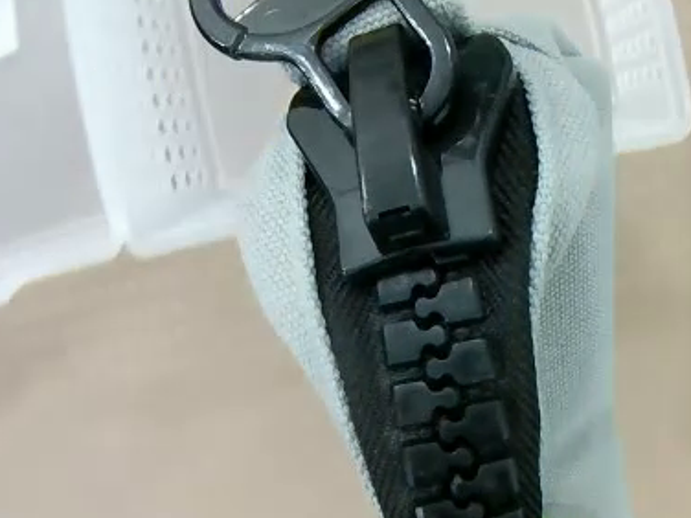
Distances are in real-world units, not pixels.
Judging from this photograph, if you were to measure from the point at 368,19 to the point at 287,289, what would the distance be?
0.136ft

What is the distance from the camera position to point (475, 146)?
8.8cm

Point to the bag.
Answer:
(568, 298)

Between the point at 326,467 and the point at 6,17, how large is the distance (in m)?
0.304

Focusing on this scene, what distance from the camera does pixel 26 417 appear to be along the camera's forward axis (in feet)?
1.233

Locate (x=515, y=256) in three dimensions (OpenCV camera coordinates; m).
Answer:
(0.022, 0.000, 0.086)

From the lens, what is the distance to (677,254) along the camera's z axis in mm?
282

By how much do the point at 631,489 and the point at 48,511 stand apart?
35.8cm

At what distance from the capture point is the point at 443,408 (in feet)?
0.272

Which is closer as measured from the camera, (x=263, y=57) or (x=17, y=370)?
(x=263, y=57)

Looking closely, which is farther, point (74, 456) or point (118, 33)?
point (74, 456)

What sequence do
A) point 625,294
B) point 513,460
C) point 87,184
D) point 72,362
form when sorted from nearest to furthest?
1. point 513,460
2. point 625,294
3. point 87,184
4. point 72,362

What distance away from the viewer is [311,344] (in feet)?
0.313

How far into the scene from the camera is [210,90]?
0.309 m

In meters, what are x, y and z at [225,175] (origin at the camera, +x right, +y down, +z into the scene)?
(-0.058, -0.040, 0.314)

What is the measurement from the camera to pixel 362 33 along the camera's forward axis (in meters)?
0.093

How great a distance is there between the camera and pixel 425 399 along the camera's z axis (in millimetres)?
83
